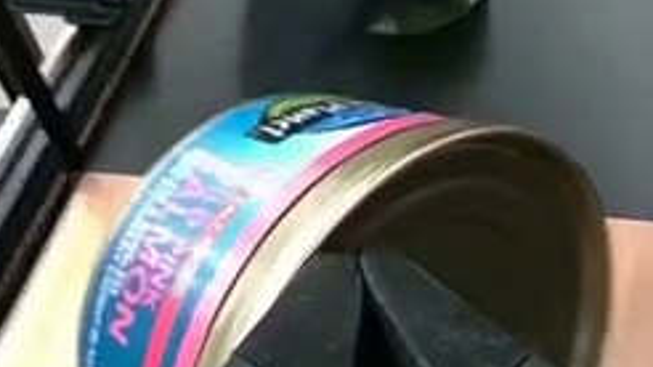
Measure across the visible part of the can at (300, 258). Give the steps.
Physical size ≈ 8.5 cm
Edges: (88, 290), (600, 213)
Size in the image = √((600 − 88)² + (290 − 213)²) = 518 px
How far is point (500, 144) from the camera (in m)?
0.129
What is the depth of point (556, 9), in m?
0.376
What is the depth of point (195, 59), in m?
0.402
